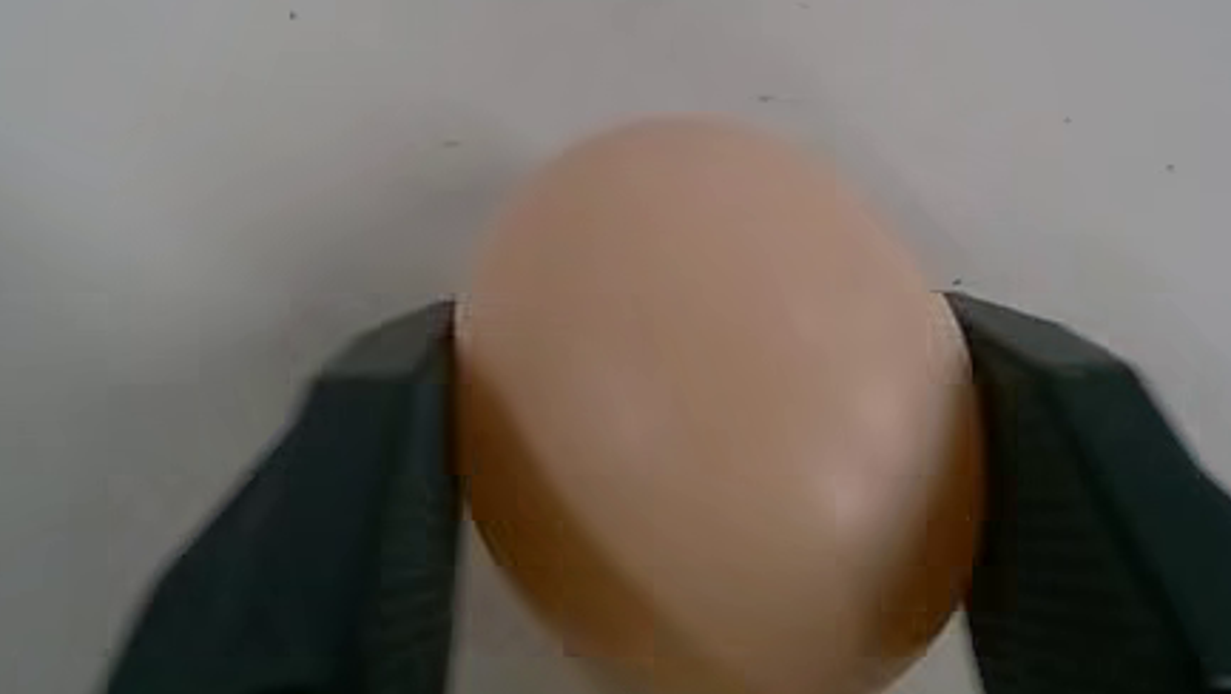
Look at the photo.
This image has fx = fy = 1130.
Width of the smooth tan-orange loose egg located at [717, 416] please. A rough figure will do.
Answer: about 4 cm
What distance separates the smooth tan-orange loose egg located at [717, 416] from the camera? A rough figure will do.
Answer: about 8 cm
